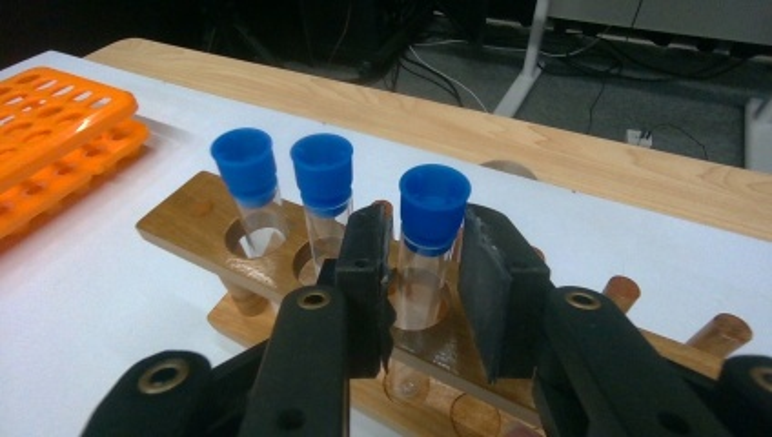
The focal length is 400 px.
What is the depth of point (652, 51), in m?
1.668
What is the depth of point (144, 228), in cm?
14.4
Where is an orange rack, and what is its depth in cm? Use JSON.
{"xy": [71, 132], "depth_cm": 26.2}
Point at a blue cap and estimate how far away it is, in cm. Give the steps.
Position in the image: (436, 188)
Edges: (435, 164), (435, 254)
Apparent size = 254 - 164 = 90 px
Real size ≈ 1.8 cm
Depth = focal length × real size / apparent size = 400 × 1.8 / 90 = 8.0 cm
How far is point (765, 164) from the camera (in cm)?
113.4
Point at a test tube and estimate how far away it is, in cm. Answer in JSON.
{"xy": [243, 148], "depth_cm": 11.0}
